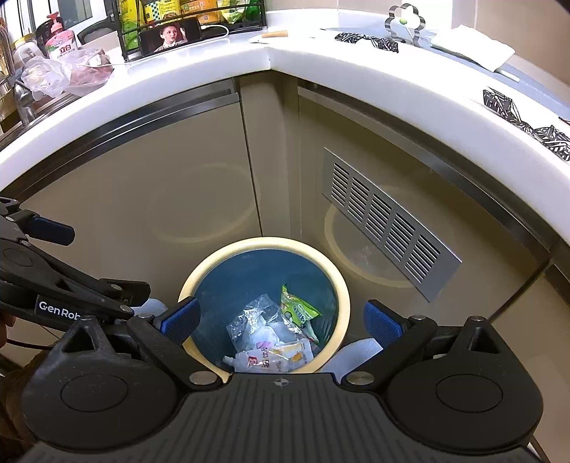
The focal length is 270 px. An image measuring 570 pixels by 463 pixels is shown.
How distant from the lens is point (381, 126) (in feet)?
0.78

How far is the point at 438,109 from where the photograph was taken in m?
0.15

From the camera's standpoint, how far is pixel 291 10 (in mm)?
501

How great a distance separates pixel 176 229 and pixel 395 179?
35.0cm

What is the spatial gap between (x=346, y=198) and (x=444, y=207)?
0.16 m

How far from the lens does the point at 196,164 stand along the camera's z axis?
0.38 meters

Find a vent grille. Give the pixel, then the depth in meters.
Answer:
(388,228), 0.300 meters

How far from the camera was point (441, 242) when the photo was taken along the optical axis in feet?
0.75

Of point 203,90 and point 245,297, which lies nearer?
point 203,90

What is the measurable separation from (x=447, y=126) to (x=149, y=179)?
1.225 feet

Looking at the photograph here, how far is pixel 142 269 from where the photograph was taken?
0.44m

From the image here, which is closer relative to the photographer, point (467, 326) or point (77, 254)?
point (467, 326)

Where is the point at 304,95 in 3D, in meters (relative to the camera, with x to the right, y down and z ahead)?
(0.030, -0.195, 0.327)

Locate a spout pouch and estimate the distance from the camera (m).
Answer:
(274, 358), 0.524 m

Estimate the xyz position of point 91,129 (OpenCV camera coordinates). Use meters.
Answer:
(-0.241, -0.137, 0.251)

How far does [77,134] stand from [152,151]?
0.12m

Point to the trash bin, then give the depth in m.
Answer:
(343, 303), 0.402 m

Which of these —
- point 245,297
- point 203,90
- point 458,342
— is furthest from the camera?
point 245,297

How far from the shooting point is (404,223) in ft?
0.89

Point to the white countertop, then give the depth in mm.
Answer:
[213,67], 290 mm

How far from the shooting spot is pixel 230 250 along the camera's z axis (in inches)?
18.48
